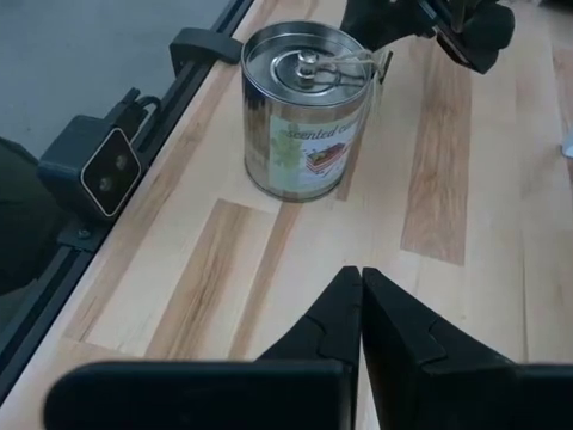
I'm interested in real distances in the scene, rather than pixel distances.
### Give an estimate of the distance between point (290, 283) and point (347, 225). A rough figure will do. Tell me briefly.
The distance from point (290, 283) to point (347, 225) is 6 cm.

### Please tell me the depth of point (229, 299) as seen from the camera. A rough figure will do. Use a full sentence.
Relative to the camera, point (229, 299) sits at a depth of 24 cm.

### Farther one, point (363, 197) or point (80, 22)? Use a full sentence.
Of point (363, 197) and point (80, 22), the more remote from the camera is point (80, 22).

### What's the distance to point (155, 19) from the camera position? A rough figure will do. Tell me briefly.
Point (155, 19) appears at a camera distance of 179 cm.

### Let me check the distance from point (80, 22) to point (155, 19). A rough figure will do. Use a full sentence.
Point (155, 19) lies at a distance from point (80, 22) of about 30 cm.

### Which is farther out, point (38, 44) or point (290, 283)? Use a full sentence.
Out of point (38, 44) and point (290, 283), the one further from the camera is point (38, 44).

